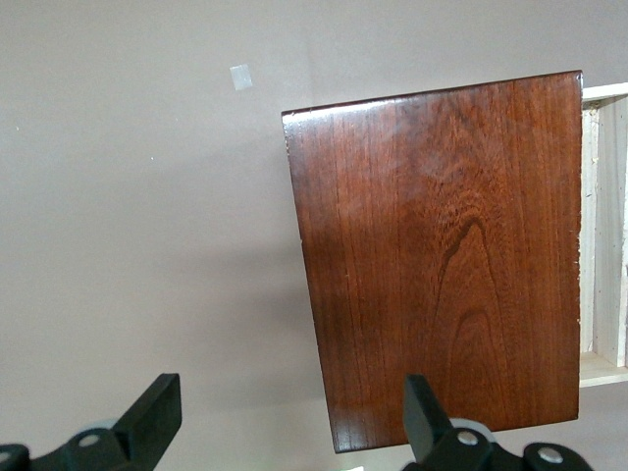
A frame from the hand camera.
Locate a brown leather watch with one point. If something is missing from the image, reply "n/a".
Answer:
n/a
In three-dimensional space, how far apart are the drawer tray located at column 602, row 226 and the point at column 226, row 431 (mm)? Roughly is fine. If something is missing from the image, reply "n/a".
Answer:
Just about 611 millimetres.
